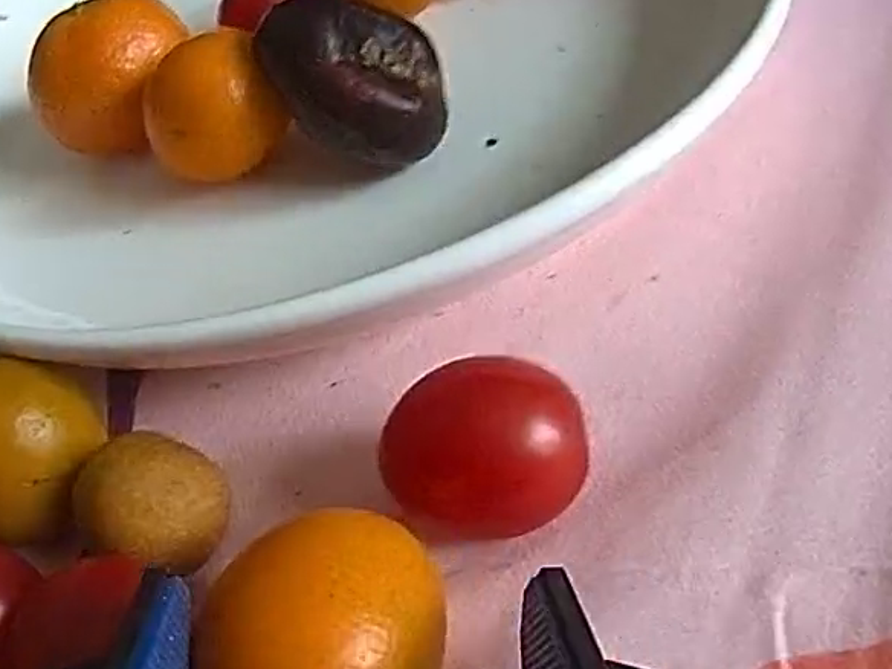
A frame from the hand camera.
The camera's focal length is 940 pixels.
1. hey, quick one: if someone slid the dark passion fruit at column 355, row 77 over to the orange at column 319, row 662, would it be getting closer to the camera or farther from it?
closer
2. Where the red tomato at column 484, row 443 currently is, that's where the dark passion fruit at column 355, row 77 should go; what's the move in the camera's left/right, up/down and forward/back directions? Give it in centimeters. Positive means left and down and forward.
(-2.0, 7.2, -5.3)
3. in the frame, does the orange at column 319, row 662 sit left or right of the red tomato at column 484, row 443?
left
